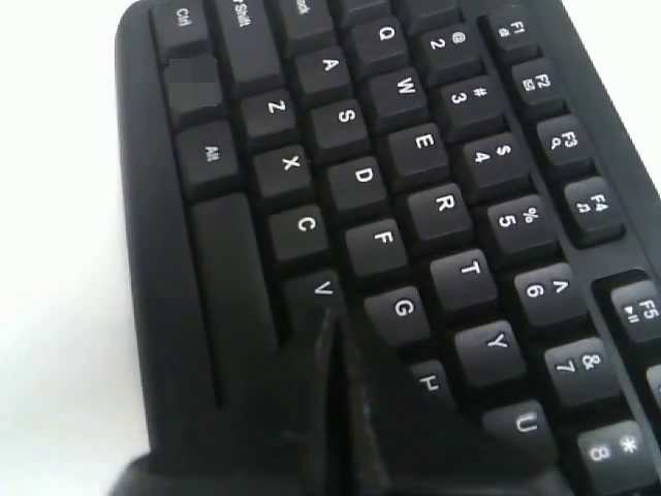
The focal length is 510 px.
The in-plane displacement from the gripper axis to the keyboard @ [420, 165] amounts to 2.3 centimeters to the right and 4.1 centimeters up.
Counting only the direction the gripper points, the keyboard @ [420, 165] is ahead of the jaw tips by 3.4 centimeters.
